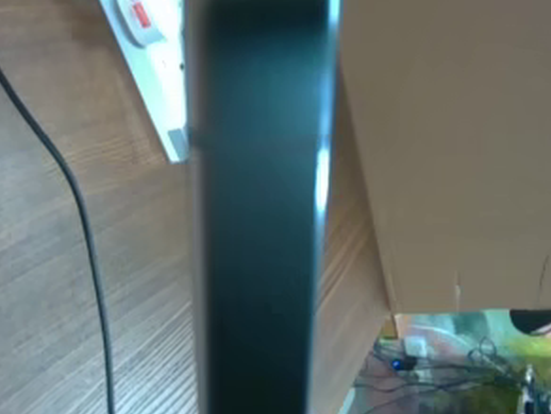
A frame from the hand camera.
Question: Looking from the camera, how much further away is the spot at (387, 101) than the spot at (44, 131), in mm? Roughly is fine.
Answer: roughly 449 mm

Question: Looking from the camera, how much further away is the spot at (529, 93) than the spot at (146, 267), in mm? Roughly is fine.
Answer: roughly 294 mm

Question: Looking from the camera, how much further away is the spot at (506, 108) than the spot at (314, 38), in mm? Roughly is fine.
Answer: roughly 749 mm

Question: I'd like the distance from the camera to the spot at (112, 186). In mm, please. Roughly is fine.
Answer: roughly 456 mm

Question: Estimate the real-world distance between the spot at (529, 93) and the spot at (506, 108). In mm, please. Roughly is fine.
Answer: roughly 32 mm

